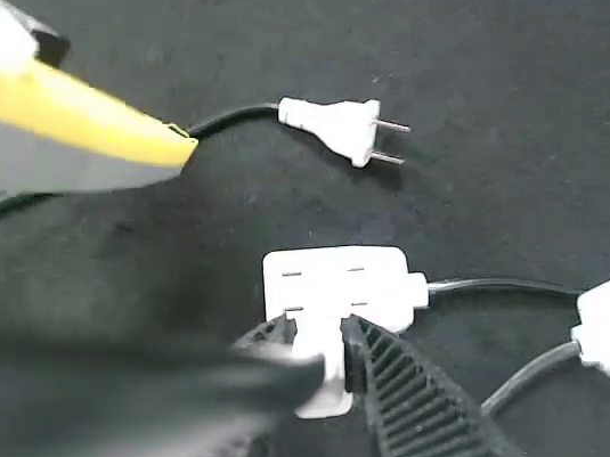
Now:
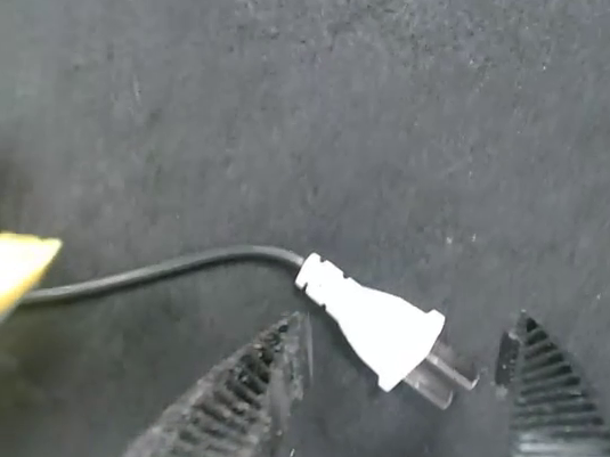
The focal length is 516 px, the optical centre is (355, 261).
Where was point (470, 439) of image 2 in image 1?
[433, 198]
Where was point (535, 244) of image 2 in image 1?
[434, 71]
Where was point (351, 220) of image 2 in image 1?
[309, 84]
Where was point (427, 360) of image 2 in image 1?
[377, 132]
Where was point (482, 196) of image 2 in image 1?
[389, 52]
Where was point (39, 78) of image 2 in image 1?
[101, 54]
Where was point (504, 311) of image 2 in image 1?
[428, 114]
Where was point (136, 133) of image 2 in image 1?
[164, 68]
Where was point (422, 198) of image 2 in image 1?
[350, 62]
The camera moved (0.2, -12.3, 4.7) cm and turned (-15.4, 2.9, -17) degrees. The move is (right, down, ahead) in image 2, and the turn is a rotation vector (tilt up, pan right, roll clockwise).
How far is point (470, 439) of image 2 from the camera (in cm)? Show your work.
Same point in image 1: (433, 198)
Lens distortion: small
With the camera's turn undone = (433, 198) rotated by (15.4, -2.9, 17) degrees = (448, 76)
Parallax in y = 76 − 439 = -363 px
Pixels from centre = 76 − 261 = -185 px
Depth = (focal length × move down − pixels from centre × move ahead) / parallax = (516 × (-12.3) − (-185) × 4.7) / (-363) = (-6346.8 − (-869.5)) / (-363) = -5477.3 / (-363) = 15.1 cm
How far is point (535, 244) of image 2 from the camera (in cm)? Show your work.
Same point in image 1: (434, 71)
Lens distortion: small
With the camera's turn undone = (434, 71) rotated by (15.4, -2.9, 17) degrees = (498, -69)
Parallax in y = -69 − 244 = -313 px
Pixels from centre = -69 − 261 = -330 px
Depth = (focal length × move down − pixels from centre × move ahead) / parallax = (516 × (-12.3) − (-330) × 4.7) / (-313) = (-6346.8 − (-1551)) / (-313) = -4795.8 / (-313) = 15.3 cm
